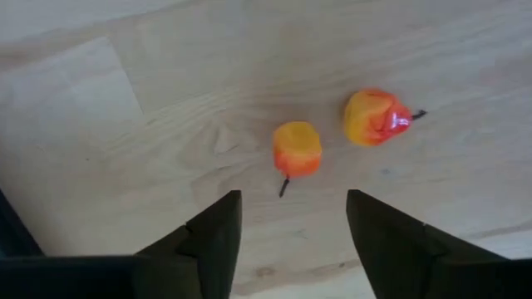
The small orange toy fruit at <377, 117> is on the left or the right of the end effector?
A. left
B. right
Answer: B. right
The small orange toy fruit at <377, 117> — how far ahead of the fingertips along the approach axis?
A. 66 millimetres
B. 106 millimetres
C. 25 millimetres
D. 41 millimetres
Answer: D. 41 millimetres
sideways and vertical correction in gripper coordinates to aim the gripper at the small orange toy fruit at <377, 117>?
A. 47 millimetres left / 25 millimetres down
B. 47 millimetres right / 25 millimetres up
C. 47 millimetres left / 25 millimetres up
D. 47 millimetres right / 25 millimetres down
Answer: B. 47 millimetres right / 25 millimetres up
